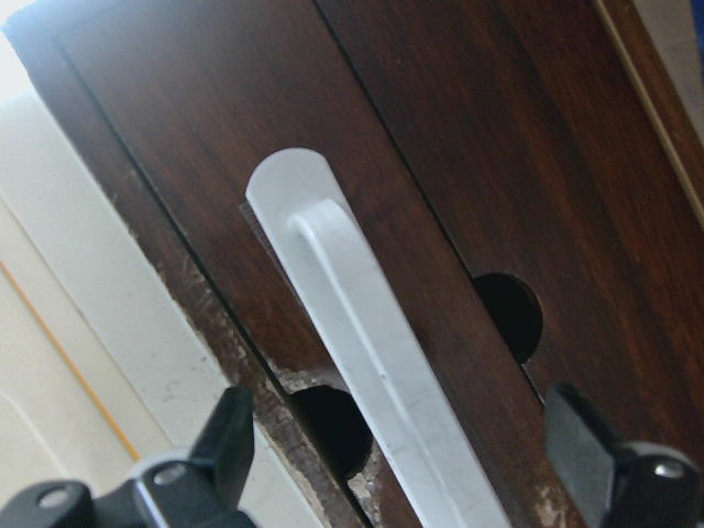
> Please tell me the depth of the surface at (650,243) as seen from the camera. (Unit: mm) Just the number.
208
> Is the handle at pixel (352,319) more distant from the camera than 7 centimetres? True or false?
true
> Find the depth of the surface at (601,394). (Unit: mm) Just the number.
205
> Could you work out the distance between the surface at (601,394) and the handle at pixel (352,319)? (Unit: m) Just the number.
0.119
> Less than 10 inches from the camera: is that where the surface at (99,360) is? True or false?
true
